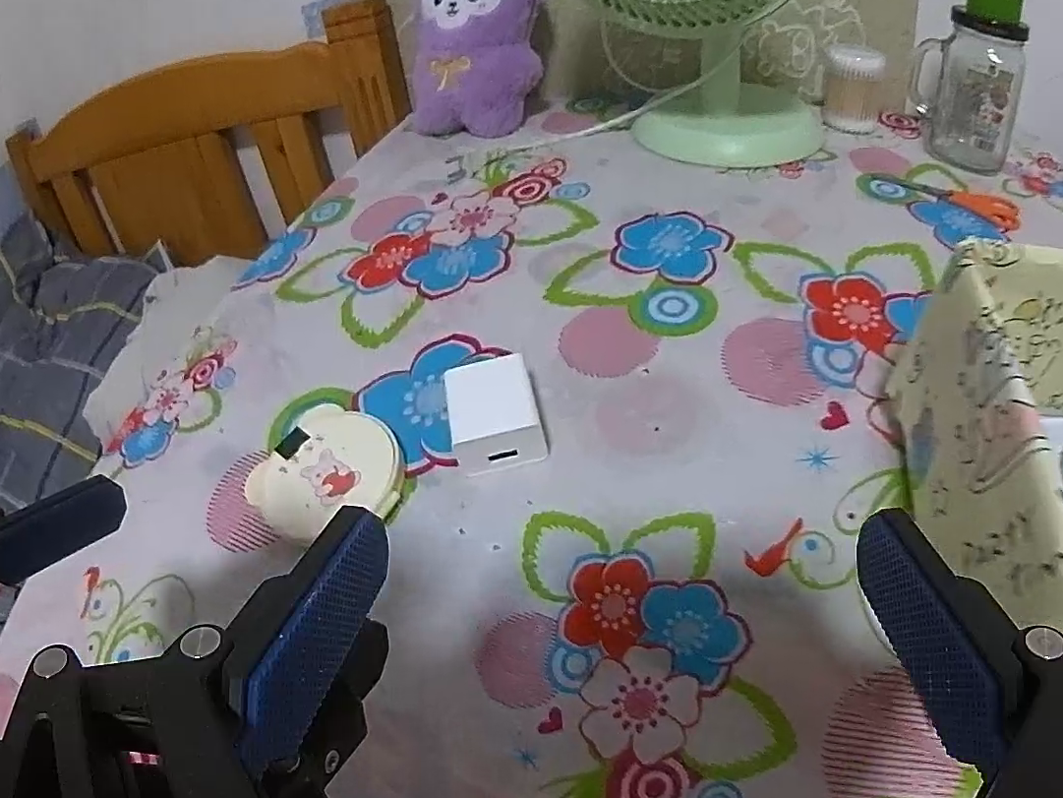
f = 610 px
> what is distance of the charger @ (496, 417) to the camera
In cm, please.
25
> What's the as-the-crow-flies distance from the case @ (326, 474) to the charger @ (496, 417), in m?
0.08
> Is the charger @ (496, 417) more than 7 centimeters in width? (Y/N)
N
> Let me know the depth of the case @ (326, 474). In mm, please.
246
